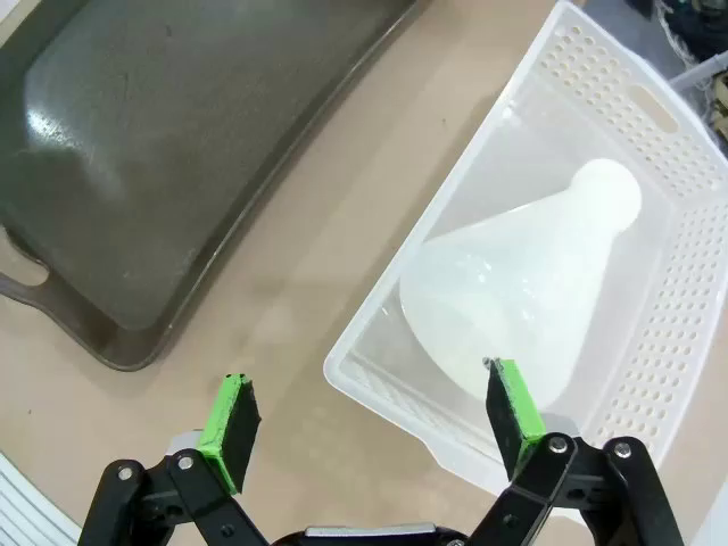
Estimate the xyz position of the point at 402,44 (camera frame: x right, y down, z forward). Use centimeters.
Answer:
(2.7, -17.3, 26.7)

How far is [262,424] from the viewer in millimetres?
235

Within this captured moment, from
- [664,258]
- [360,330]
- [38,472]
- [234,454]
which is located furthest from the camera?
[664,258]

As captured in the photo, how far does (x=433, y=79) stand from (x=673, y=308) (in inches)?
9.70

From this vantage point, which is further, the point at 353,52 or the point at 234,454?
the point at 353,52

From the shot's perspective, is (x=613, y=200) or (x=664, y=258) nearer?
(x=613, y=200)

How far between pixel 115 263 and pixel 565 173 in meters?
0.320

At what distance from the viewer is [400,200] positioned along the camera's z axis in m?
0.257

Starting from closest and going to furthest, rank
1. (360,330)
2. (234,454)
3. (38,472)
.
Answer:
(234,454)
(360,330)
(38,472)

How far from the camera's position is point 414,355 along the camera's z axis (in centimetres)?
25.1

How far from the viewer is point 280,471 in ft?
0.766

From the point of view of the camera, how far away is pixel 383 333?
249 millimetres

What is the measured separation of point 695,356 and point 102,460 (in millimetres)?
398

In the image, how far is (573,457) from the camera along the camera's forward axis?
0.287 feet

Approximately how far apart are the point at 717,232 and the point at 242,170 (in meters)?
0.350

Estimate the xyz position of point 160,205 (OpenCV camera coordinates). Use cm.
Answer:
(-12.7, -4.7, 23.3)

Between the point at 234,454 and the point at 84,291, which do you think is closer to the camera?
the point at 234,454

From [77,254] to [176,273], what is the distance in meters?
0.075

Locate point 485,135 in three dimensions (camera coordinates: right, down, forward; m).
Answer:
(0.061, -0.074, 0.195)

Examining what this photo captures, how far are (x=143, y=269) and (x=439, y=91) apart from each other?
0.756 ft

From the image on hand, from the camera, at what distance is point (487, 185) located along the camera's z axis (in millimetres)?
267

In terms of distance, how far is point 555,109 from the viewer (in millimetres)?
283

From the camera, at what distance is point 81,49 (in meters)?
0.231
